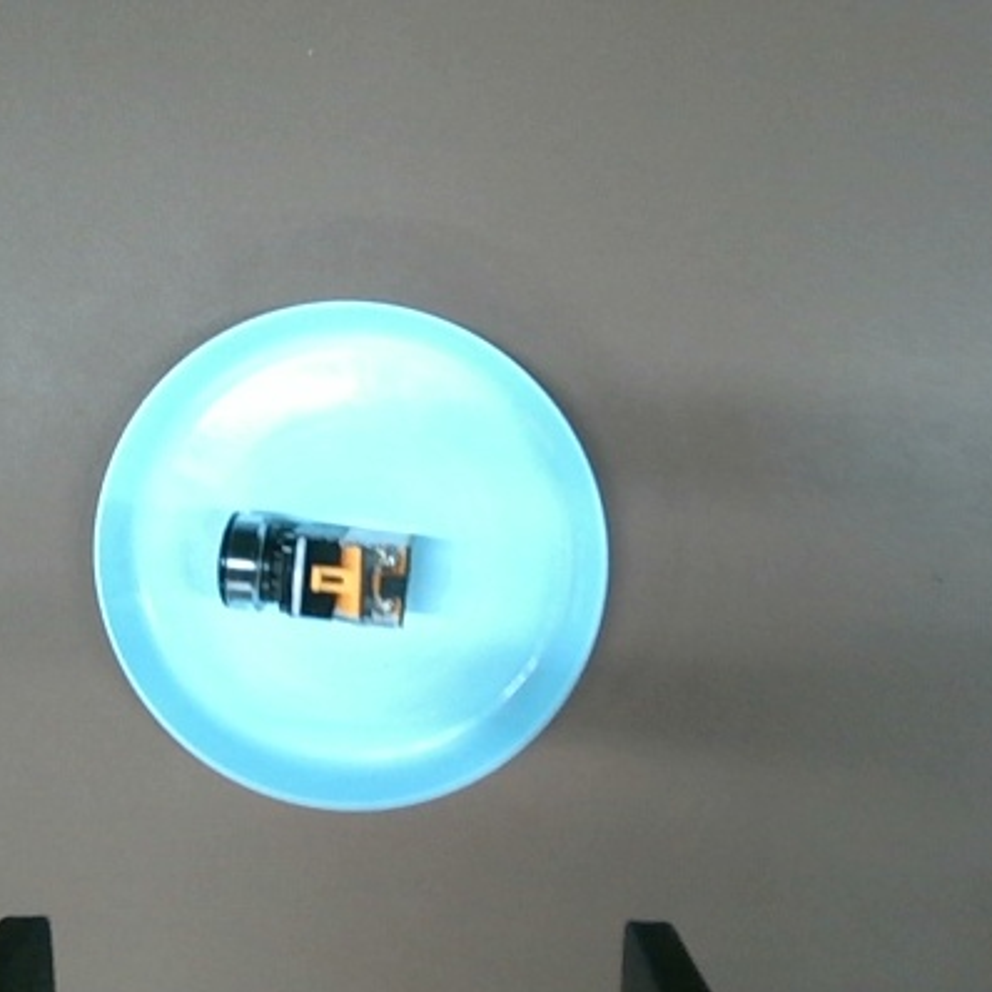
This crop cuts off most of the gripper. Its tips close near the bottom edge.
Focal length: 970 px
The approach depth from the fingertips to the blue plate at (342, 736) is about 21.2 cm.
